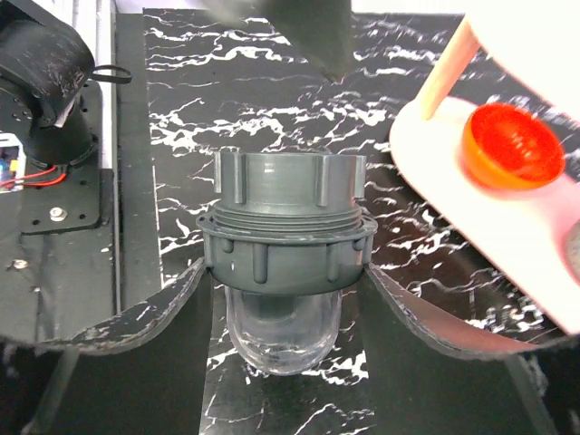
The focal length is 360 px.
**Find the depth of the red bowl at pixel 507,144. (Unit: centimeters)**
around 40.8 cm

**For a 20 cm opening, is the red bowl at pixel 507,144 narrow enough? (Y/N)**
Y

